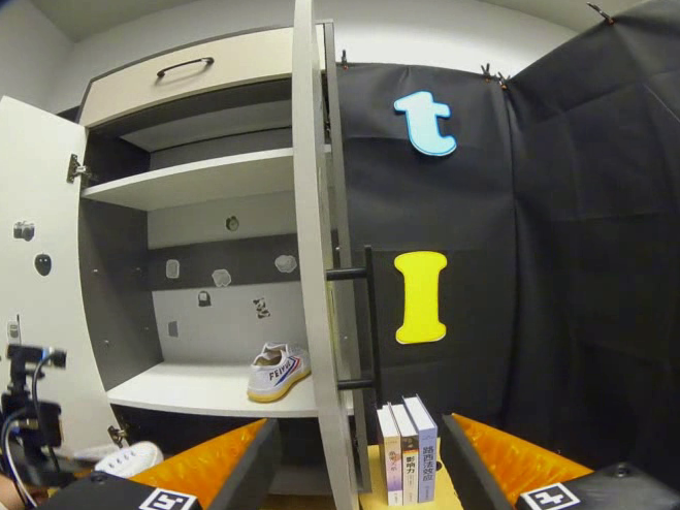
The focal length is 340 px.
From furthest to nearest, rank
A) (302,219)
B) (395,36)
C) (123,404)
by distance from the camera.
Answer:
1. (395,36)
2. (123,404)
3. (302,219)

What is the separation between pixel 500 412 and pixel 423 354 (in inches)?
17.41

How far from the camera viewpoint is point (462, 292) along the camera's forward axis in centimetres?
100.3

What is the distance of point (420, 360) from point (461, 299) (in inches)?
10.26

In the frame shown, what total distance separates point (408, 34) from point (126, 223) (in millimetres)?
1319

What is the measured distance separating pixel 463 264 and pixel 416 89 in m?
0.734

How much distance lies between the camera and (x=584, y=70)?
1.992 feet

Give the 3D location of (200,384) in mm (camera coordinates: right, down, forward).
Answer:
(-288, 293, 582)

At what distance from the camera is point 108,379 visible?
0.506 meters

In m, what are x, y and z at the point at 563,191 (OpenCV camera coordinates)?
(0.652, -0.224, 0.795)

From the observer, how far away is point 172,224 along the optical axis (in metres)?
0.770

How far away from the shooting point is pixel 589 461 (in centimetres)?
54.4

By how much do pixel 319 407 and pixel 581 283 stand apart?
85.3 cm

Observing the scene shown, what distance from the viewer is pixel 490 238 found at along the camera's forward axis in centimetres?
101.3

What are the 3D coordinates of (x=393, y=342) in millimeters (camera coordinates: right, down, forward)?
(166, 308, 986)

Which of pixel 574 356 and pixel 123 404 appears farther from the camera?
pixel 574 356

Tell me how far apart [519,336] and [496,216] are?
1.549 feet

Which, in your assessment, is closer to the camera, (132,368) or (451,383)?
(132,368)

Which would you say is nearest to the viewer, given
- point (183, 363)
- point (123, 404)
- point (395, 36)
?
point (123, 404)

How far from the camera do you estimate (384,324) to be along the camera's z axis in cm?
98.6

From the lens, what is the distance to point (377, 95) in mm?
1031

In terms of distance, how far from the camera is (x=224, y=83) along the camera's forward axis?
46.7 cm

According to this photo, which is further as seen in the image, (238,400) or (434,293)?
(434,293)
